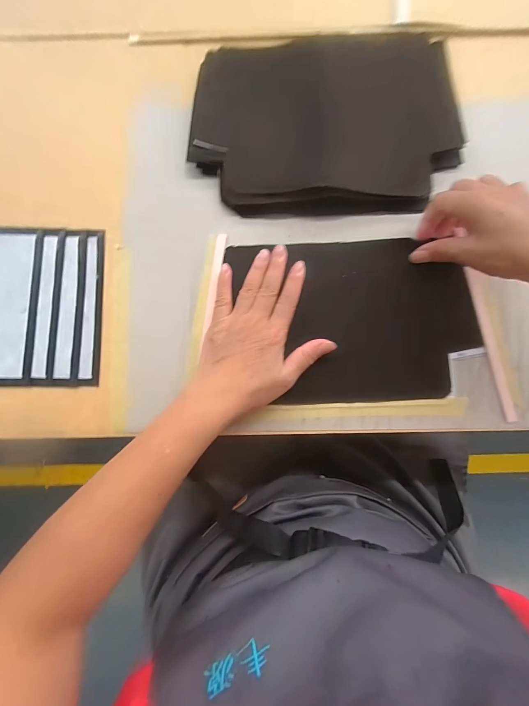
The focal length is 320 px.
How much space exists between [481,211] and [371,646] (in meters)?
0.324

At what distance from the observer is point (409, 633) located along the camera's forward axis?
182 mm

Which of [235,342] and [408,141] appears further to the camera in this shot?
[408,141]

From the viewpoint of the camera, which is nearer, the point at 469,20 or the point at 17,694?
the point at 17,694

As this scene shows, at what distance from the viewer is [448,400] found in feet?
1.098

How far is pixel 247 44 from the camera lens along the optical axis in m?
0.357

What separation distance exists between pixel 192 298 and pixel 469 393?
0.309 metres

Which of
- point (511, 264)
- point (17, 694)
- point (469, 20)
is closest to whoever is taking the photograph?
point (17, 694)

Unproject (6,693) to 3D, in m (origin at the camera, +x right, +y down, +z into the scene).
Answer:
(-0.154, 0.202, 0.193)

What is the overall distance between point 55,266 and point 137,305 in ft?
0.330

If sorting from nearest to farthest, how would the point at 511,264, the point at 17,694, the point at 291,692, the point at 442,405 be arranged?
the point at 291,692, the point at 17,694, the point at 511,264, the point at 442,405

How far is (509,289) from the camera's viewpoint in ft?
1.138

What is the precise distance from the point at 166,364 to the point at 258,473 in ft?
0.672

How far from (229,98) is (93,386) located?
345 millimetres

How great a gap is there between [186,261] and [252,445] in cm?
25.5

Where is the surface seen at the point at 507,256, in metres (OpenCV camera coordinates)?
(0.200, -0.079, 0.267)

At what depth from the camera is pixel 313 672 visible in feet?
0.563

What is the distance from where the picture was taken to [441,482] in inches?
16.90

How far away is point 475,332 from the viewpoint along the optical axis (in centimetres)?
34.6

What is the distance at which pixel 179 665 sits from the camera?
0.190 metres

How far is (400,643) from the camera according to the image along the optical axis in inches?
7.00

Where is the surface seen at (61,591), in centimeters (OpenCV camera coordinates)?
(-14.3, 16.9, 22.9)
